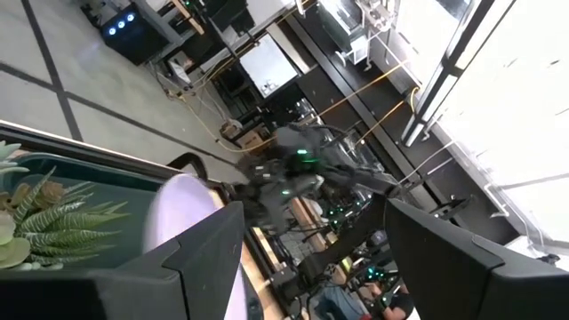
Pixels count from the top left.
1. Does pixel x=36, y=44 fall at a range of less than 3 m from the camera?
yep
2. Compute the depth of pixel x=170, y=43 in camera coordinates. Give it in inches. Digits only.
138.4
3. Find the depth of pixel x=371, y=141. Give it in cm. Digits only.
488.8
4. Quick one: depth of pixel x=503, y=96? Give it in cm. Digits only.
318.4
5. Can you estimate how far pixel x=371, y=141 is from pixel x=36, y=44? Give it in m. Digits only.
4.328
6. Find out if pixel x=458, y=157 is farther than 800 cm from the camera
nope
